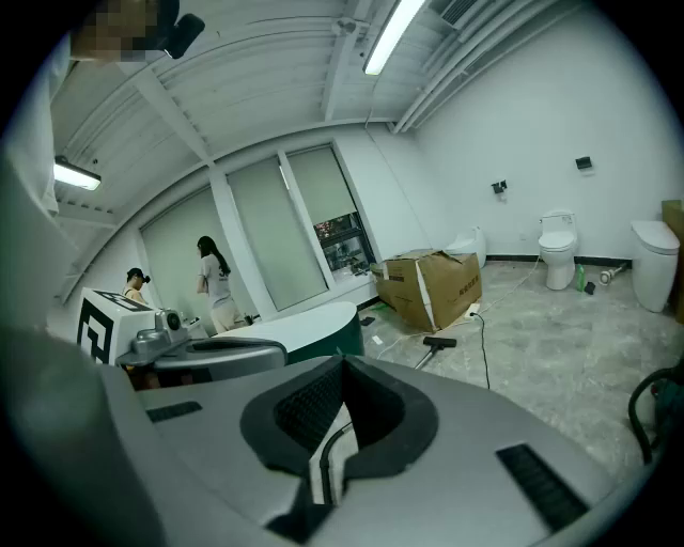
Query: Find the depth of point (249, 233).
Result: approx. 199cm
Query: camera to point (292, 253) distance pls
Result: approx. 215cm
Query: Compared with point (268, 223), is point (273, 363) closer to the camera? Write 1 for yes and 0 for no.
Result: 1
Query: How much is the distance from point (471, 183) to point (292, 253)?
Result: approx. 281cm
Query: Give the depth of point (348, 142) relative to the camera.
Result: approx. 207cm
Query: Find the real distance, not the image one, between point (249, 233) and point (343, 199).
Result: approx. 145cm
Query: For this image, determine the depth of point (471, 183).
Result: approx. 180cm
